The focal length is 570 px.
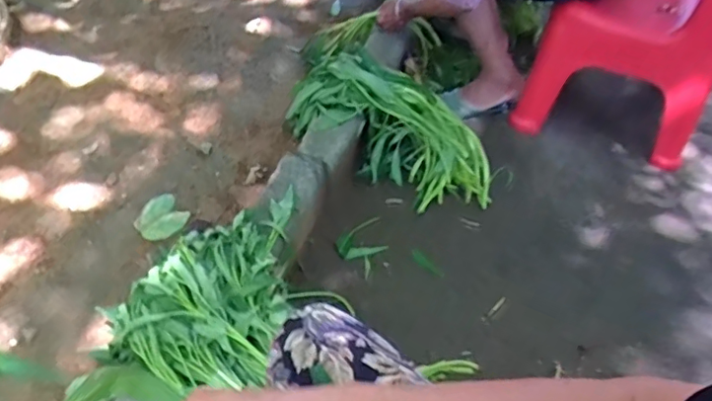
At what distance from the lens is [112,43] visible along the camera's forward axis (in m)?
1.48

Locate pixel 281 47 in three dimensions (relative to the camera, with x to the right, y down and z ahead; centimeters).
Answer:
(-19.4, -39.6, 149.4)

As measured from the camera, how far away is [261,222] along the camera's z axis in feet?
3.15

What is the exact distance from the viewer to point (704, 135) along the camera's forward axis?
55.09 inches

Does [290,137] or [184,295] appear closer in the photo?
[184,295]

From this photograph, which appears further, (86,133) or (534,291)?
(86,133)

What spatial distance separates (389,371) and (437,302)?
58.8 centimetres

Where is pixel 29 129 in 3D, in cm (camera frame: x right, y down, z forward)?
(-71.3, -15.4, 125.3)

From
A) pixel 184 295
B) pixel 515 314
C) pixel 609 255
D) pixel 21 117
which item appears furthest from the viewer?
pixel 21 117

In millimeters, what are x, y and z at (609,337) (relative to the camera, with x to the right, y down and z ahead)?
(443, 238, 1003)

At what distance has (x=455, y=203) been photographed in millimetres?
1195

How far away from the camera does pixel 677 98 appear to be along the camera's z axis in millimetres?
1220

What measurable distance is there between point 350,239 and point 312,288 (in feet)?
0.46

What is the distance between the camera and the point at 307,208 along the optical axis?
1.06 metres

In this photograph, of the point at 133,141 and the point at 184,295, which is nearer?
the point at 184,295

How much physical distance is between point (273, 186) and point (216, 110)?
37.7cm

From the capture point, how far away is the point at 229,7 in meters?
1.58

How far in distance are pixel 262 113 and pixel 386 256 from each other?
1.508 ft

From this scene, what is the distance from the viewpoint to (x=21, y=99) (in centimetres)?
131.5

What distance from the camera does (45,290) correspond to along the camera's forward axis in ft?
3.20

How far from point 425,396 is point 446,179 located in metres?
0.91

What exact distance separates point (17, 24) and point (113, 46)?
10.38 inches

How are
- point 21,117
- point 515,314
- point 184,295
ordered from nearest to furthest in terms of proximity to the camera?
point 184,295 < point 515,314 < point 21,117
